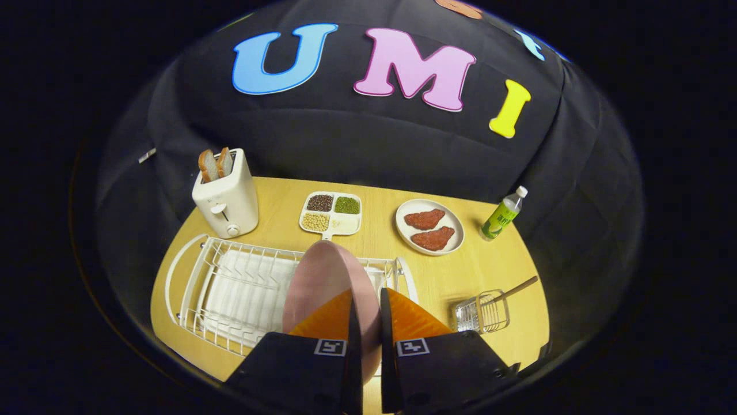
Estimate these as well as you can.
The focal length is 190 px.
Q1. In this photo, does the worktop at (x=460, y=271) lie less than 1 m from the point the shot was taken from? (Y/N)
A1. Y

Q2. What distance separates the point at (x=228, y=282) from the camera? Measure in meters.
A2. 0.295 m or so.

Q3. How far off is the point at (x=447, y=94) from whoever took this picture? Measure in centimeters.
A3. Depth: 44.6 cm.

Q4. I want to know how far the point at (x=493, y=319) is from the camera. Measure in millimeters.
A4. Looks like 314 mm.

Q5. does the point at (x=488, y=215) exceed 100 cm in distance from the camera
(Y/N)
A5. N

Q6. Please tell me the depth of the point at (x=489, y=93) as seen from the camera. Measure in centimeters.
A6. About 42.8 cm from the camera.

